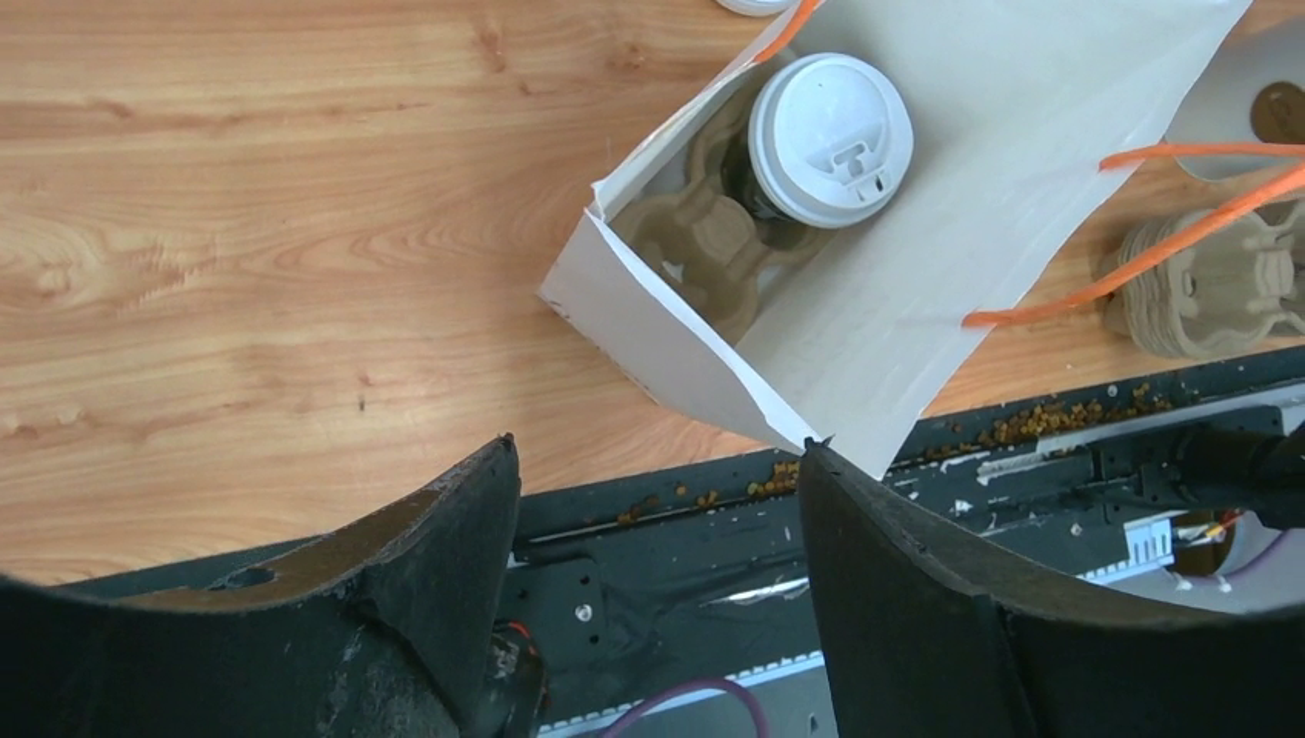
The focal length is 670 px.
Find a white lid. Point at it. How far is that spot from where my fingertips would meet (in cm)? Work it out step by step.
Where the fingertips would meet: at (658, 453), depth ≈ 14.9 cm
White lid: at (831, 139), depth ≈ 33.9 cm
Forward = object depth − fingertip depth = 33.9 − 14.9 = 19.0 cm
Right of the fingertips ≈ 8.7 cm
Down from the fingertips ≈ -13.9 cm
Distance = √(forward² + right² + down²) = √(19.0² + 8.7² + (-13.9)²) = 25.1 cm
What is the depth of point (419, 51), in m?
0.406
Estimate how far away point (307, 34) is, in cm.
39.0
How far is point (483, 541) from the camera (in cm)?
11.7
